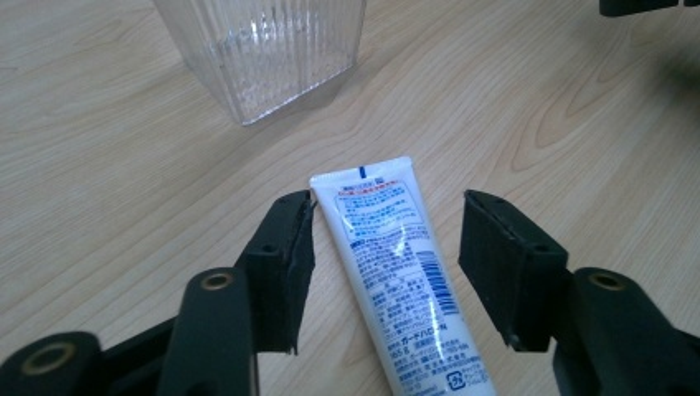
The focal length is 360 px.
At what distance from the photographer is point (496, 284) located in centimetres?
8.3

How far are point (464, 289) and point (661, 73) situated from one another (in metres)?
0.247

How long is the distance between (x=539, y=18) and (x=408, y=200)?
221mm

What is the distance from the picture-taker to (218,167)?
214mm

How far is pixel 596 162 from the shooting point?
9.20 inches

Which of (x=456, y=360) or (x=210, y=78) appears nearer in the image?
(x=456, y=360)

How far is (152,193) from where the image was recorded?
20.4 centimetres

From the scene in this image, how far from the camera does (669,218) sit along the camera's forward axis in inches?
8.59

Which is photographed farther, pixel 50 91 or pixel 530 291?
pixel 50 91

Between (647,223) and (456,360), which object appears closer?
(456,360)

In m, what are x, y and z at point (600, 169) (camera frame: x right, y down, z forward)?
(0.163, -0.019, 0.232)

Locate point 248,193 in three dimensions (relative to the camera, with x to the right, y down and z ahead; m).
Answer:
(-0.059, -0.003, 0.208)

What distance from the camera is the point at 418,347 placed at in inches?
5.73

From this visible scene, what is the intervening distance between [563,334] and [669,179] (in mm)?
235

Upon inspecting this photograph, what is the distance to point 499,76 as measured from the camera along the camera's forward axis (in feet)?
0.864

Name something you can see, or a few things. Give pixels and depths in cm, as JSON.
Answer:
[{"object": "tube", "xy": [395, 264], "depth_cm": 16.7}]

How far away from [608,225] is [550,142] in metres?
0.063

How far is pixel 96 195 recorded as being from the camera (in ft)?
0.661
